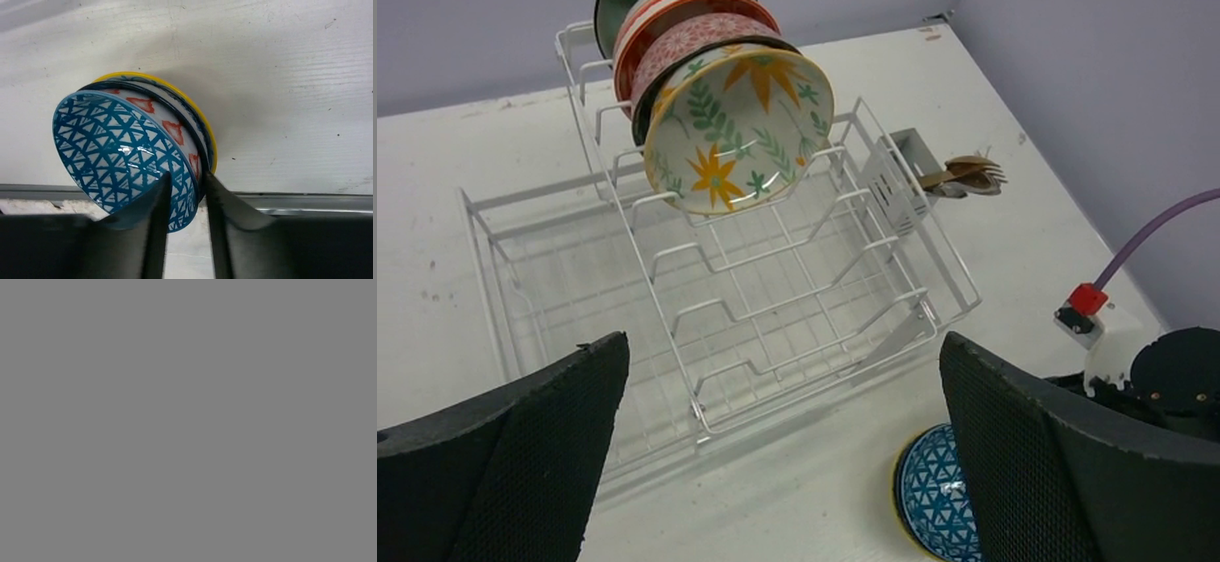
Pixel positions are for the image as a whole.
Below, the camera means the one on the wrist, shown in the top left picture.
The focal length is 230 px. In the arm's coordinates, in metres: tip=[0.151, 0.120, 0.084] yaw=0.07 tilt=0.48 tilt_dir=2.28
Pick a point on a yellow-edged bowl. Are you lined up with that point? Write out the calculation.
Yellow-edged bowl: at (174, 91)
Where the gripper would land: (213, 124)
Offset right in the picture ~ -0.016 m
Offset up in the picture ~ 0.046 m
Picture right, in the arm's axes = (cos(yaw), sin(yaw)) = (cos(0.07), sin(0.07)) = (0.998, 0.070)
Picture up, in the arm's axes = (-sin(yaw), cos(yaw)) = (-0.070, 0.998)
Move = offset right * picture right + offset up * picture up = -0.016 * (0.998, 0.070) + 0.046 * (-0.070, 0.998) = (-0.019, 0.045) m
New position = tip + move = (0.151, 0.120) + (-0.019, 0.045) = (0.132, 0.165) m
Distance to move = sqrt((-0.019)**2 + 0.045**2) = 0.049 m
Lined up (within 0.02 m)? 0.049 >= 0.02, so no
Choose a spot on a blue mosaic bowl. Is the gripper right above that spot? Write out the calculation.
Blue mosaic bowl: at (116, 157)
Where the gripper would land: (213, 124)
Offset right in the picture ~ -0.077 m
Offset up in the picture ~ -0.021 m
Picture right, in the arm's axes = (cos(yaw), sin(yaw)) = (cos(0.07), sin(0.07)) = (0.998, 0.070)
Picture up, in the arm's axes = (-sin(yaw), cos(yaw)) = (-0.070, 0.998)
Move = offset right * picture right + offset up * picture up = -0.077 * (0.998, 0.070) + (-0.021) * (-0.070, 0.998) = (-0.075, -0.026) m
New position = tip + move = (0.151, 0.120) + (-0.075, -0.026) = (0.076, 0.094) m
Distance to move = sqrt((-0.075)**2 + (-0.026)**2) = 0.079 m
Lined up (within 0.02 m)? 0.079 >= 0.02, so no
